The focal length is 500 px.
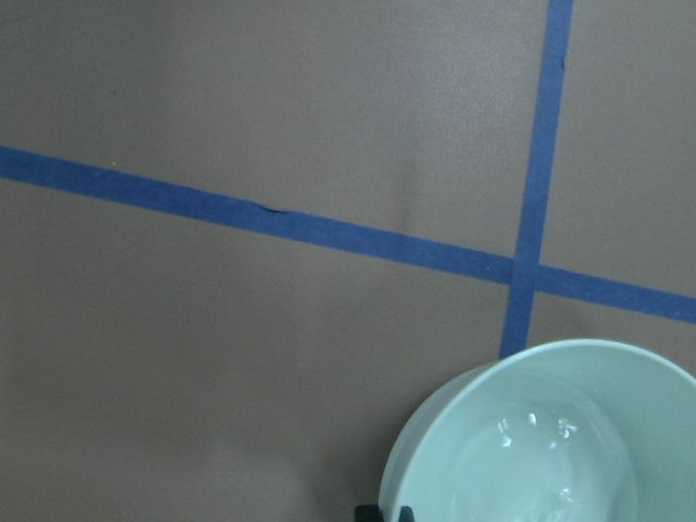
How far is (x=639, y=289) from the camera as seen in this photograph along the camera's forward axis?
0.643ft

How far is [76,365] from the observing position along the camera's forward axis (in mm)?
164

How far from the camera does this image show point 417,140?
184 millimetres

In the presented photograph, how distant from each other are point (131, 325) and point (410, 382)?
0.097m

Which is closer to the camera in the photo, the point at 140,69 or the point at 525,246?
the point at 140,69

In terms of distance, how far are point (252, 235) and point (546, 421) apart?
128mm

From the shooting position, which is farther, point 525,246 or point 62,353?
point 525,246

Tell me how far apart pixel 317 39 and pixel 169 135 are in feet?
0.203

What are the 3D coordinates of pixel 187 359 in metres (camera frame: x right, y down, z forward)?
(-0.054, 0.032, 0.170)

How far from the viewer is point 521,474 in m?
0.188

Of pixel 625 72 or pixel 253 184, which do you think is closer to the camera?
pixel 253 184

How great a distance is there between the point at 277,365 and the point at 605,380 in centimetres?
11.7

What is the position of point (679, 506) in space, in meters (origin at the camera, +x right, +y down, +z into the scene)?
(0.119, 0.087, 0.179)

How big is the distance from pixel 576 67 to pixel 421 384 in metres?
0.136

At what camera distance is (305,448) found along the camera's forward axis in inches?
6.81

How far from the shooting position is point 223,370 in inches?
6.70

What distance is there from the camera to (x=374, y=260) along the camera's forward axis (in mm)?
181

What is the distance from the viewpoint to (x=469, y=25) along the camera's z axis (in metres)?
0.192

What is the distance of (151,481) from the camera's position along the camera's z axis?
0.165 metres

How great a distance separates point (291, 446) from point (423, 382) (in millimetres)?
51

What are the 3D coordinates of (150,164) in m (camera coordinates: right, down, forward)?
(-0.066, -0.033, 0.169)
